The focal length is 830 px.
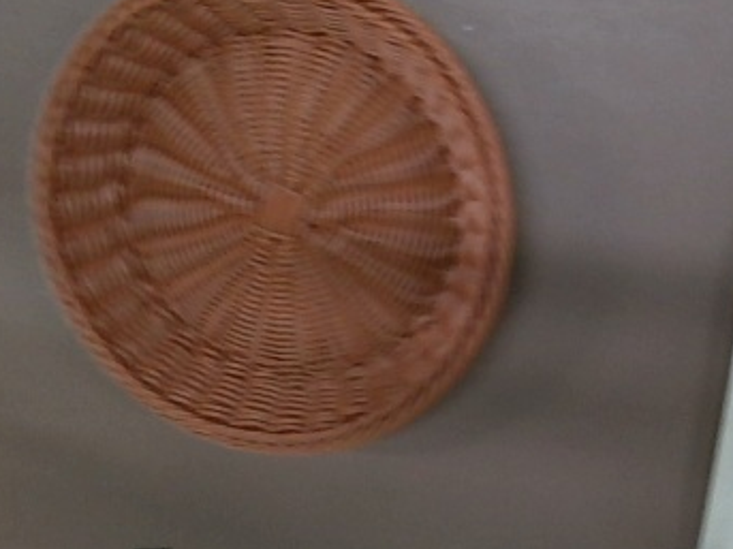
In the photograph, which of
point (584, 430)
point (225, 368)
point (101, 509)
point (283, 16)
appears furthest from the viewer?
point (101, 509)

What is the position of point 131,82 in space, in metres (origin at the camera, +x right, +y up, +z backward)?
(-0.140, 0.116, -0.531)

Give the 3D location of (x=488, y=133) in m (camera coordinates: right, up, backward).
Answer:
(0.067, 0.077, -0.449)

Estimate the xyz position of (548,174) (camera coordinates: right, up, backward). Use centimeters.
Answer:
(11.2, 6.2, -50.3)

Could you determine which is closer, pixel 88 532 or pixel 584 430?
pixel 584 430

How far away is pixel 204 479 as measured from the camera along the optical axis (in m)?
0.609

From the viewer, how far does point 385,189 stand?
1.693 ft

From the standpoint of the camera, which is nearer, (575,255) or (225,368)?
(575,255)

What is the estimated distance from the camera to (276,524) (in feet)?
1.974

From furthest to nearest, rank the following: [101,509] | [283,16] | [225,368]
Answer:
1. [101,509]
2. [225,368]
3. [283,16]

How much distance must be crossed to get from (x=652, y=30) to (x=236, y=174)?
0.269m

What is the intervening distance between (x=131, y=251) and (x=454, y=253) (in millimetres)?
214

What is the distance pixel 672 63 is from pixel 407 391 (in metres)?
0.251

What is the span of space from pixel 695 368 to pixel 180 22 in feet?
1.235

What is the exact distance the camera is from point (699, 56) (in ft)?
1.530

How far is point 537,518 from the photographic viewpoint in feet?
1.807

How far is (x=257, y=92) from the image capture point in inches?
20.69

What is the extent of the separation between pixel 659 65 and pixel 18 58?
0.409 m

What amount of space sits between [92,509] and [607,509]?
374mm

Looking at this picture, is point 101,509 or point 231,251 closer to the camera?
point 231,251

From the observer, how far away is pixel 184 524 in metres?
0.621

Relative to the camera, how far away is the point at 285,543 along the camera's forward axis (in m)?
0.604

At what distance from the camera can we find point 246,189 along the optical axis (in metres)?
0.540
